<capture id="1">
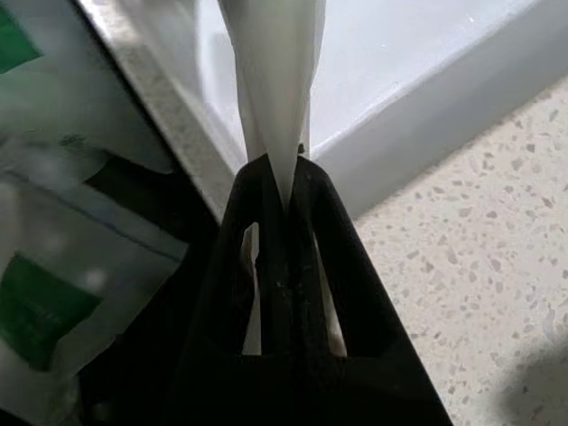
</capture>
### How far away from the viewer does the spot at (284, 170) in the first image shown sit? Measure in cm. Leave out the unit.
11.9

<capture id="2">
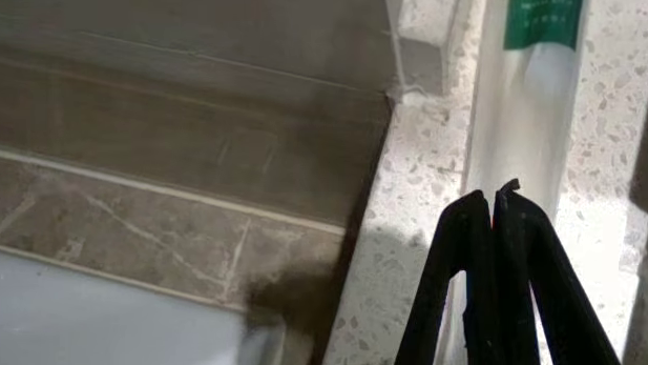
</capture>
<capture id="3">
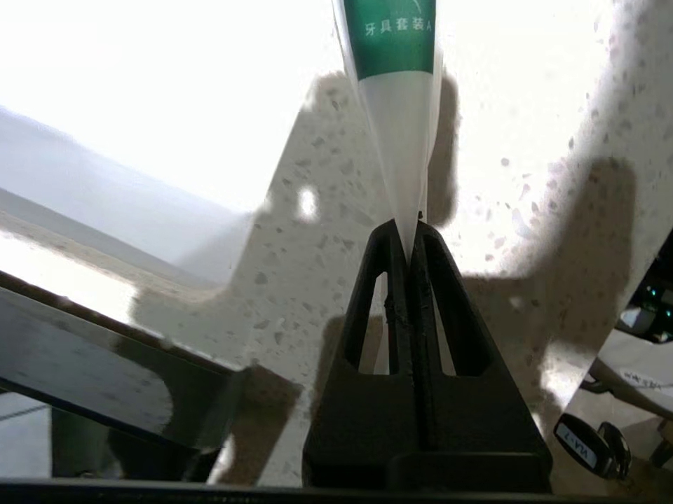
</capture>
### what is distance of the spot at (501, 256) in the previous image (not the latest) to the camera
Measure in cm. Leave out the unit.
10.8

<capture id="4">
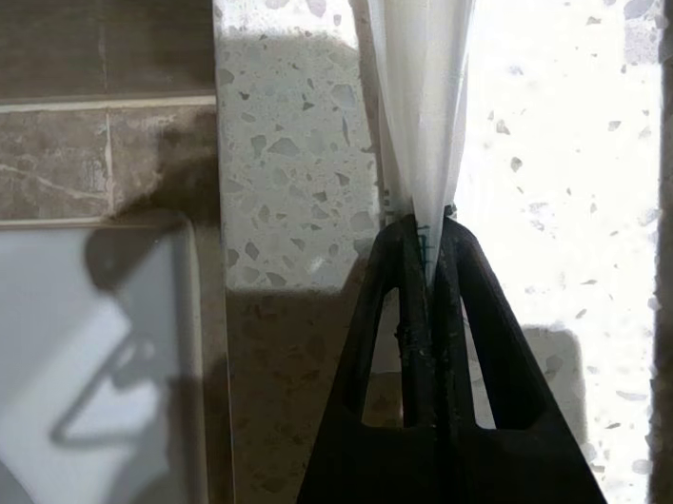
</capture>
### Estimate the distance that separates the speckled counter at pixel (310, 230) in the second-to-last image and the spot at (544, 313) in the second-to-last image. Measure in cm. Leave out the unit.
8.5

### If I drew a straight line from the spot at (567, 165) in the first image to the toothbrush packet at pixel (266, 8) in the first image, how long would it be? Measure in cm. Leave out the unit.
17.2

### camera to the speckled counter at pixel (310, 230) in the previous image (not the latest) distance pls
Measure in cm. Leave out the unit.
15.0

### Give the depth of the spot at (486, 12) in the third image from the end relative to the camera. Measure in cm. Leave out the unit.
25.4

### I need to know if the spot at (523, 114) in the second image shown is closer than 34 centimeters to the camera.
yes

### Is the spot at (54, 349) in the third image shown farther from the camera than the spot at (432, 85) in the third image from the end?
no

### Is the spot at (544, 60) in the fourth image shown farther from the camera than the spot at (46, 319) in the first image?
no

